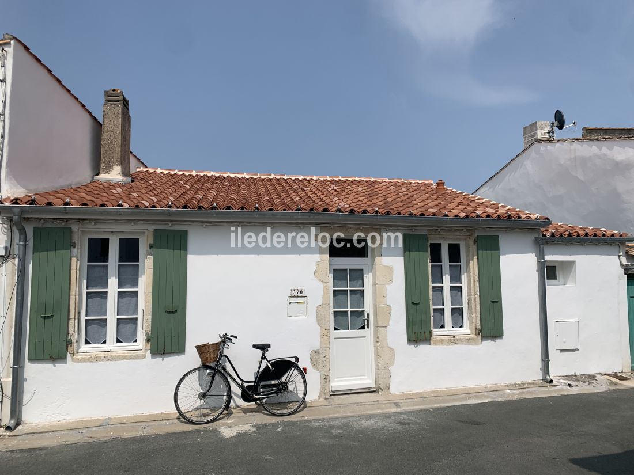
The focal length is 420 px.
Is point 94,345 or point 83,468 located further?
point 94,345

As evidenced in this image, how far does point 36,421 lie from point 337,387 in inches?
157

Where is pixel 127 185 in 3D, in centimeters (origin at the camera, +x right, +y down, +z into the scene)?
(-328, -91, 726)

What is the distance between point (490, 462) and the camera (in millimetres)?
4113

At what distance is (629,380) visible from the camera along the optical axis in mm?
7137

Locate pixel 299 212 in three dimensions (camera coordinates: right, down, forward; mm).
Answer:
(-254, -358, 6066)

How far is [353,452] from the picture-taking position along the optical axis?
14.4 feet

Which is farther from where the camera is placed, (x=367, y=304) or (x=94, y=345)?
(x=367, y=304)

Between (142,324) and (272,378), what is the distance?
195 centimetres

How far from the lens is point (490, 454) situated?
430cm

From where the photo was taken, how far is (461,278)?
7051 millimetres

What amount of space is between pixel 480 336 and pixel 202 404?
4.41 metres

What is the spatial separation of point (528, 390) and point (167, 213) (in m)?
6.14

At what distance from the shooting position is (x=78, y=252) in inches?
221

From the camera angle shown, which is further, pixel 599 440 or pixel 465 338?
pixel 465 338

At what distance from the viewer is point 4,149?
5477 mm

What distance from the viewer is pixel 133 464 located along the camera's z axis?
13.7 ft

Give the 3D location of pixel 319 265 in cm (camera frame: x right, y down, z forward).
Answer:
(4, 42, 632)

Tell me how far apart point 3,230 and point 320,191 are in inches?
196

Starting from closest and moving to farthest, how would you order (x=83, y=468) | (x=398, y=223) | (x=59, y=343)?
(x=83, y=468), (x=59, y=343), (x=398, y=223)

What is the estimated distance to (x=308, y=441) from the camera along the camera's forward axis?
15.4 feet

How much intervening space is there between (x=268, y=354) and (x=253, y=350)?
225mm

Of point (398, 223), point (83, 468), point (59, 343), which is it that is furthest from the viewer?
point (398, 223)
